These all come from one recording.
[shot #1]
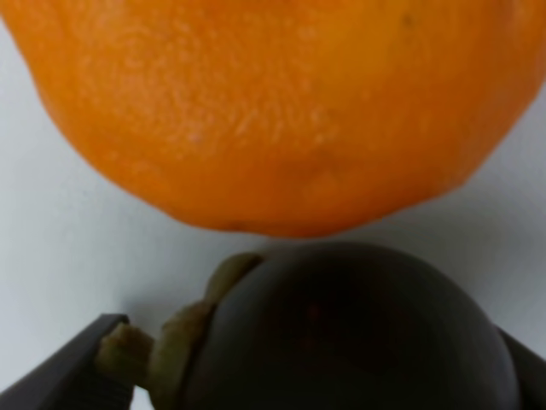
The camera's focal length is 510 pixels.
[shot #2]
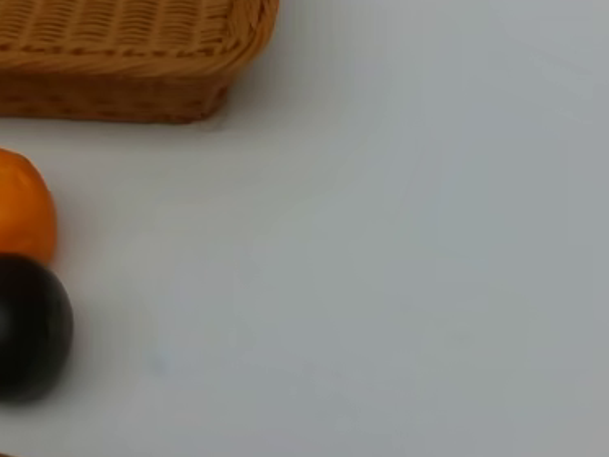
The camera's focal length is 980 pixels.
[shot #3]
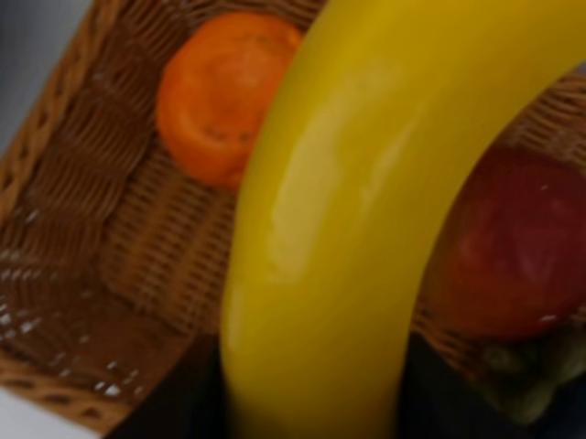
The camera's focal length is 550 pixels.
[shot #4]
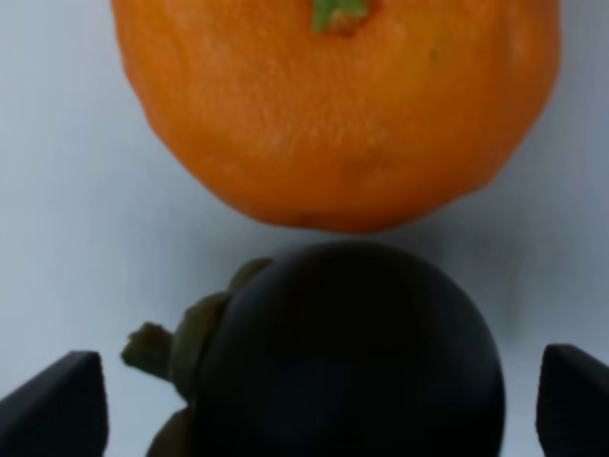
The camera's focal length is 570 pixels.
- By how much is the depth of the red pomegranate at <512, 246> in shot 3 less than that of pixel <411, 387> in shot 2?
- 8.4 inches
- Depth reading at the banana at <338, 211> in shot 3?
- 3.3 inches
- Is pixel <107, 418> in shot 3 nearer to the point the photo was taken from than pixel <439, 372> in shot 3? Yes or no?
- no
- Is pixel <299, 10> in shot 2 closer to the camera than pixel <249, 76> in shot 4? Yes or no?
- no
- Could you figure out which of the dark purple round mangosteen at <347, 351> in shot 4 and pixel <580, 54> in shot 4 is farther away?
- pixel <580, 54> in shot 4
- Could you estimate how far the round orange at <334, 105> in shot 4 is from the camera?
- 3.5 inches
